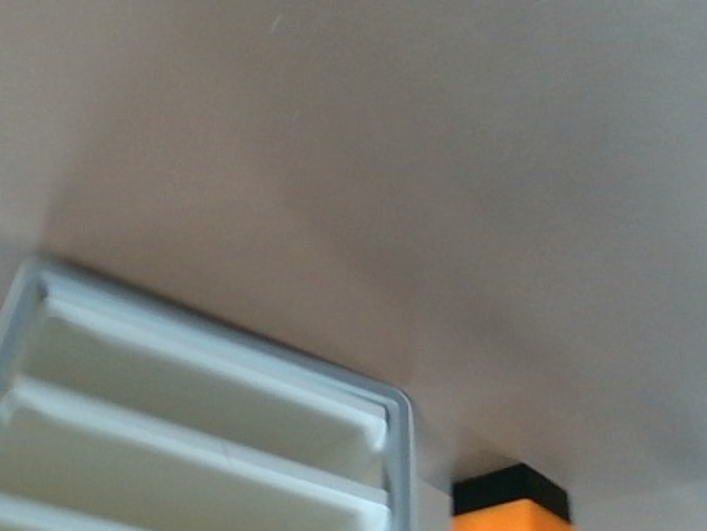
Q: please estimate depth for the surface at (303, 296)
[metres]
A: 0.442 metres
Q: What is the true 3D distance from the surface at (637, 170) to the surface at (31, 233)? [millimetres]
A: 340 millimetres
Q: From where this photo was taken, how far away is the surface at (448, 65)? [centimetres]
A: 31.9 centimetres
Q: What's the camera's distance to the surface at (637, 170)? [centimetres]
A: 35.5 centimetres
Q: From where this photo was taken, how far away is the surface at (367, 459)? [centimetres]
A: 48.0 centimetres
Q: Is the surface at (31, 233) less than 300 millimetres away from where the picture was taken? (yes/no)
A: no
